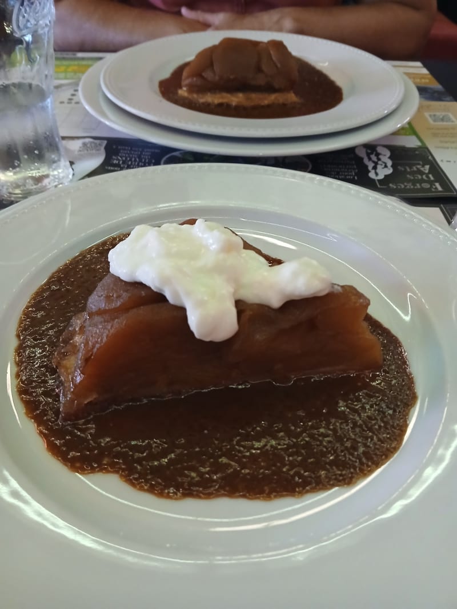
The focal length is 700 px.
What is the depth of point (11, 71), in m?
0.403
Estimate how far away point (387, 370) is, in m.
0.329
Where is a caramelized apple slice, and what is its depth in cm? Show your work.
Location: (188, 363)
Endpoints: (53, 361), (371, 334)
Size in pixels = sqrt((371 - 53)**2 + (361 - 334)**2) = 319 px
Actual size ~ 14.3 cm
Depth = focal length * actual size / size in pixels = 700 * 14.3 / 319 = 31.4 cm
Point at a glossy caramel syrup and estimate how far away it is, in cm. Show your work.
Location: (213, 420)
Endpoints: (18, 378), (396, 451)
Size in pixels = sqrt((396 - 18)**2 + (451 - 378)**2) = 385 px
Actual size ~ 16.7 cm
Depth = focal length * actual size / size in pixels = 700 * 16.7 / 385 = 30.4 cm
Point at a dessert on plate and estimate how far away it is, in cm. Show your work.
Location: (209, 369)
Endpoints: (17, 335), (413, 402)
Size in pixels = sqrt((413 - 17)**2 + (402 - 335)**2) = 402 px
Actual size ~ 17.8 cm
Depth = focal length * actual size / size in pixels = 700 * 17.8 / 402 = 31.0 cm
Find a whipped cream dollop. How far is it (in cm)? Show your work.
Location: (212, 274)
Endpoints: (109, 254), (325, 292)
Size in pixels = sqrt((325 - 109)**2 + (292 - 254)**2) = 219 px
Actual size ~ 9.5 cm
Depth = focal length * actual size / size in pixels = 700 * 9.5 / 219 = 30.4 cm
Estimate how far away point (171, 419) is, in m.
0.312
